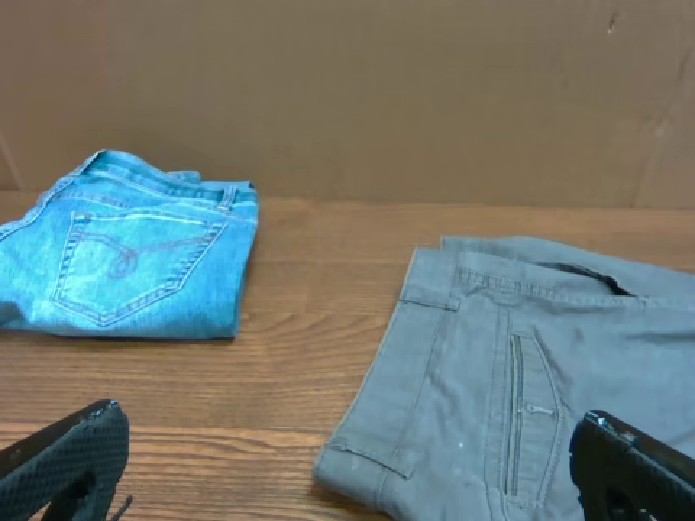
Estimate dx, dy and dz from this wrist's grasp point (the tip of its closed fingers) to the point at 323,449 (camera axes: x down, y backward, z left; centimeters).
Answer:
(7.6, -17.7, 1.4)

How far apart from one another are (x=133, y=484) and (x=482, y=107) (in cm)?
51.0

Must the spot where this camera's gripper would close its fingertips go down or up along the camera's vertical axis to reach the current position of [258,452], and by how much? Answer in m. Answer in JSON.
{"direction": "down", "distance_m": 0.083}

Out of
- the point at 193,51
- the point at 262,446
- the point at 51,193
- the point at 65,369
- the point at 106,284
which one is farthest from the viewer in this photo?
the point at 193,51

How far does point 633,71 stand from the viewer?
53.3 cm

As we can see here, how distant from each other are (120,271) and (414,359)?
0.816 feet

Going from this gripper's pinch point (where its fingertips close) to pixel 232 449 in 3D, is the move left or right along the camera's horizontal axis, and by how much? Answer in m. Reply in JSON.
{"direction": "left", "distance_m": 0.071}

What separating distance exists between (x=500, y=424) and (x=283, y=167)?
41.7 cm

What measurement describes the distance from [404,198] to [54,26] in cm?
44.9

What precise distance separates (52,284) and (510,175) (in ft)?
1.694

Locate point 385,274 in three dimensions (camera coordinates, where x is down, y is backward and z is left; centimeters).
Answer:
(1.4, -46.5, -3.8)

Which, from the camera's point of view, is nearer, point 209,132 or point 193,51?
point 193,51

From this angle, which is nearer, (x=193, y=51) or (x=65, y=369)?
(x=65, y=369)

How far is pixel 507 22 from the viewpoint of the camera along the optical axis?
508 millimetres

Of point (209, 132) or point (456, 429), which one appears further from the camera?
point (209, 132)

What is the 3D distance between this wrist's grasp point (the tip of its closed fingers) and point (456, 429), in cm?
22.7

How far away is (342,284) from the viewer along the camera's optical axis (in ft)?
1.469

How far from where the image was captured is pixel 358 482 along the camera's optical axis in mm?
254

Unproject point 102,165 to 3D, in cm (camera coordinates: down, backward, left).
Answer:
(-10.6, -52.6, 27.4)

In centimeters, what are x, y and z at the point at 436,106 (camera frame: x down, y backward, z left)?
(-18.3, -55.8, -10.6)

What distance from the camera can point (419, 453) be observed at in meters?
0.278

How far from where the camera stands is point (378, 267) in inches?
18.83

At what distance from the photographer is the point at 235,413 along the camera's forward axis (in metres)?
0.311

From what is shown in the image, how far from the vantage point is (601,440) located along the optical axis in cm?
8.5

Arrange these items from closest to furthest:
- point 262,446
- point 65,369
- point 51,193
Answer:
point 262,446
point 65,369
point 51,193

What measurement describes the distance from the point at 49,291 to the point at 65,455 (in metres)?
0.351

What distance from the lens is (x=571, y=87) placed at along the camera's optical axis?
1.784ft
